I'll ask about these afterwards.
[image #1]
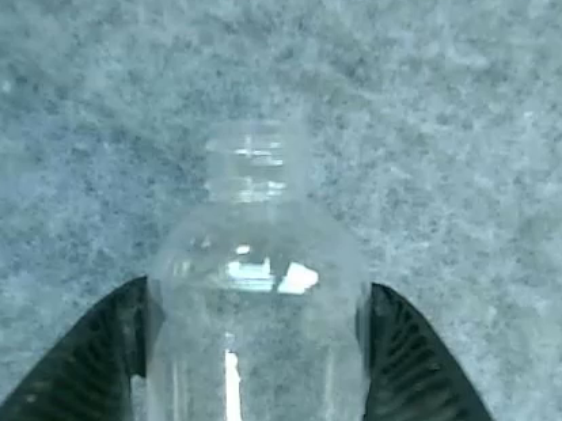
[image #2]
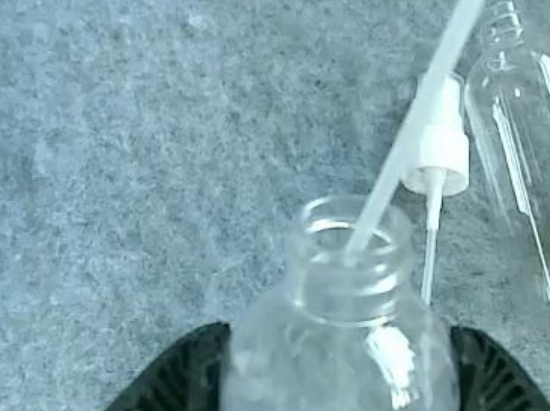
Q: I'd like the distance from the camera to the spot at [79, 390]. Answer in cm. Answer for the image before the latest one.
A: 9.5
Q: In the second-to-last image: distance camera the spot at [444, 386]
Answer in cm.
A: 9.7
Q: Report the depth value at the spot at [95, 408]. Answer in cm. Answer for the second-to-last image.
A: 9.4
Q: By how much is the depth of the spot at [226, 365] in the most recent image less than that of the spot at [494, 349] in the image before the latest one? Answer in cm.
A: 3.8
